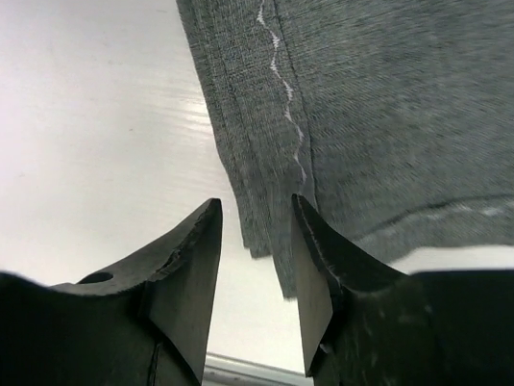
the cloth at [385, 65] L/R of the fingertips = right
remaining TCP advance to the cloth = 4.8 cm
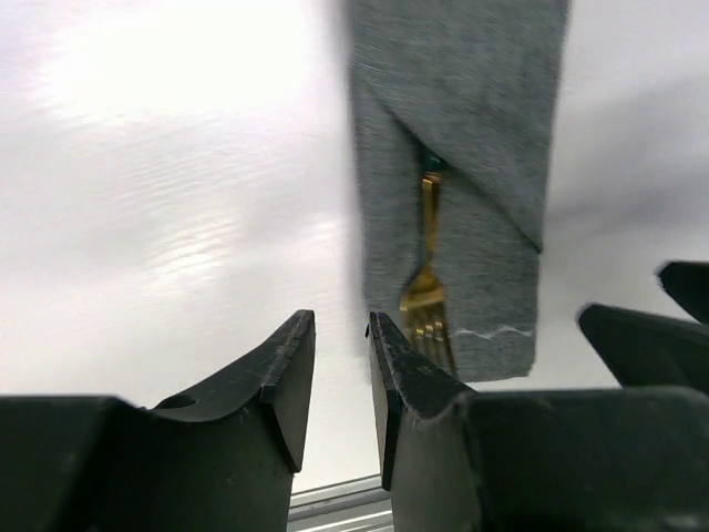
the fork L/R of the fingertips = right
remaining TCP advance to the fork = 4.4 cm
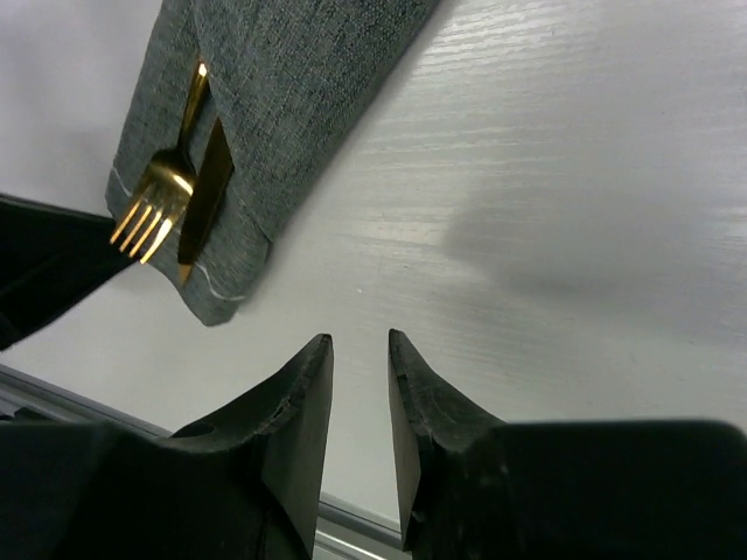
the gold fork L/R of the fingertips = left
remaining TCP advance to the gold fork = 9.0 cm
